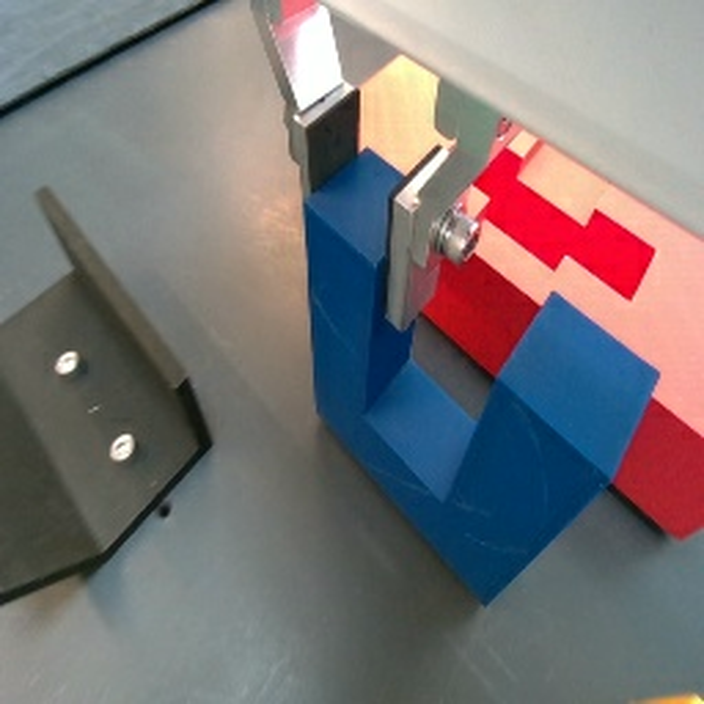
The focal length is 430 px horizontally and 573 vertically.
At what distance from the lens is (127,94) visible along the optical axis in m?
0.33

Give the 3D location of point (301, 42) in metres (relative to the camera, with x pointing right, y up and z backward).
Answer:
(-0.013, 0.069, -0.126)

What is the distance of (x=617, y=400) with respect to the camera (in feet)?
0.36

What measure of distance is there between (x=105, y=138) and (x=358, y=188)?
9.77 inches

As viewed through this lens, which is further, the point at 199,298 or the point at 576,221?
the point at 199,298

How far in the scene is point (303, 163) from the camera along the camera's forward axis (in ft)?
0.45

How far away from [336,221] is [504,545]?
3.91 inches

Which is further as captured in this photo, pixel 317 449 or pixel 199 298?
pixel 199 298

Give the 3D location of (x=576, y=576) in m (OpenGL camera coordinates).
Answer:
(0.104, -0.075, -0.190)

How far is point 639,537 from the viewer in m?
0.20

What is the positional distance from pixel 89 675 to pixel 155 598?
0.03 metres

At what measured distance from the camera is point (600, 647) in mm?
178

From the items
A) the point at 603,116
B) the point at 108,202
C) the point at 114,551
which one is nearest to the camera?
the point at 603,116

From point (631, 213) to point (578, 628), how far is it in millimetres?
150

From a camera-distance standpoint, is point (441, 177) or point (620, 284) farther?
point (620, 284)

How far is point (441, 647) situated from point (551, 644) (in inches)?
1.84

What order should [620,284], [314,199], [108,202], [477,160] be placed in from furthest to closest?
[108,202] > [620,284] > [314,199] > [477,160]

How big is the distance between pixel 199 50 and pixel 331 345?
286 mm

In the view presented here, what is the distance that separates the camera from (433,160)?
119mm

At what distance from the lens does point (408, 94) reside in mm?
247

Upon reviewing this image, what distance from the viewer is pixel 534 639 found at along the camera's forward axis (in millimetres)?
179

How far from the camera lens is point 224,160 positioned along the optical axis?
299 millimetres

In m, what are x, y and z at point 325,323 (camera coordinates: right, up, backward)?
(-0.007, 0.008, -0.170)
